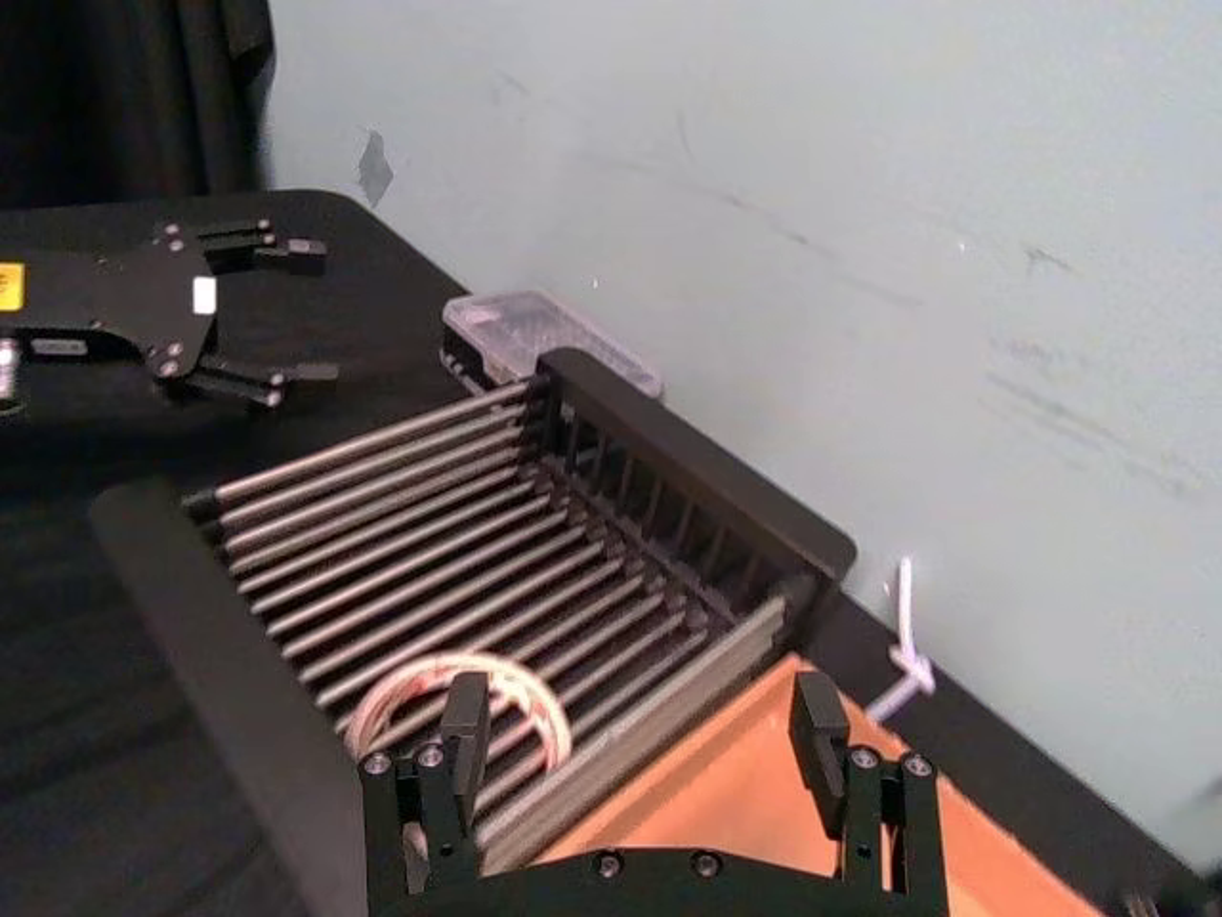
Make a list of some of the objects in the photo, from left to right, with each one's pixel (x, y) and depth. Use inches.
1. clear plastic box: [510, 331], 21.5 in
2. tape roll: [510, 681], 13.5 in
3. black dish rack: [562, 522], 17.7 in
4. white cable tie: [917, 671], 15.9 in

